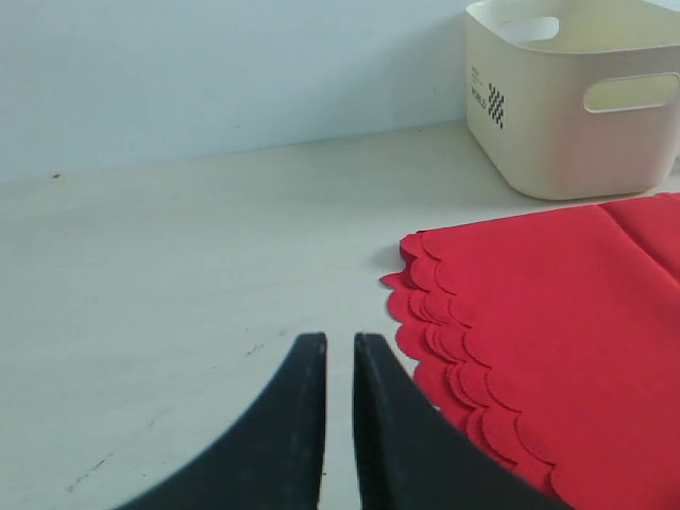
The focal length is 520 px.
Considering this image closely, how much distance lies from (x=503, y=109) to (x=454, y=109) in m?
0.162

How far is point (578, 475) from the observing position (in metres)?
0.272

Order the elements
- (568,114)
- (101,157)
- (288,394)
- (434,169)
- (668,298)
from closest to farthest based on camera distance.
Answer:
1. (288,394)
2. (668,298)
3. (568,114)
4. (434,169)
5. (101,157)

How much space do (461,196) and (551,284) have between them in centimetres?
16.7

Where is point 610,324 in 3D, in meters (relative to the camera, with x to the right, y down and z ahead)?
(0.184, 0.063, 0.357)

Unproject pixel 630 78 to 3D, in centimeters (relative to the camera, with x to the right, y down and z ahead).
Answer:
(24.9, -13.0, 44.9)

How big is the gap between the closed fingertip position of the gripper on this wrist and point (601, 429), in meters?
0.238

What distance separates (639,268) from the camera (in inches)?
15.78

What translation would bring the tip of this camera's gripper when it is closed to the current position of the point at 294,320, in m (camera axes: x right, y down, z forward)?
(-0.035, 0.036, 0.282)

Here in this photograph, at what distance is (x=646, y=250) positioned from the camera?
0.419 m

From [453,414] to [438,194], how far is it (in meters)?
0.282

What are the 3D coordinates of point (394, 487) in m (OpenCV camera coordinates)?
(0.007, 0.033, 0.068)

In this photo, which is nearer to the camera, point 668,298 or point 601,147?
point 668,298

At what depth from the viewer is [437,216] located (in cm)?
51.0

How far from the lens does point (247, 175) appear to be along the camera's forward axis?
24.81 inches

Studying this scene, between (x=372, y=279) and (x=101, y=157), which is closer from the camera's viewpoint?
(x=372, y=279)

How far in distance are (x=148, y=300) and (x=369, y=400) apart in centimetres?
38.3

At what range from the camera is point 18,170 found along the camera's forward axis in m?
0.669

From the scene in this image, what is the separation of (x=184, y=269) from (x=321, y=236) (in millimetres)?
129

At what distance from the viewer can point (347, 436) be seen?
311 mm

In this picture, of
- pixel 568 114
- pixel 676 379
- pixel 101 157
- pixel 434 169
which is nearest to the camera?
pixel 676 379

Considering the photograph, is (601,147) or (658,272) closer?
(658,272)

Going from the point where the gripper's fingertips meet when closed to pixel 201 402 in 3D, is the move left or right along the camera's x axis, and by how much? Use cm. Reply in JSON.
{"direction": "left", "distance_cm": 9.1}

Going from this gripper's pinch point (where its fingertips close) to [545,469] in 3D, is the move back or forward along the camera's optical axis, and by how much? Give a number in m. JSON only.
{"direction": "forward", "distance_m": 0.157}

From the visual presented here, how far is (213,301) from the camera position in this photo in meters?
0.432

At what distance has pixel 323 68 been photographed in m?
0.648

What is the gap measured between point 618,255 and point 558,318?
93 millimetres
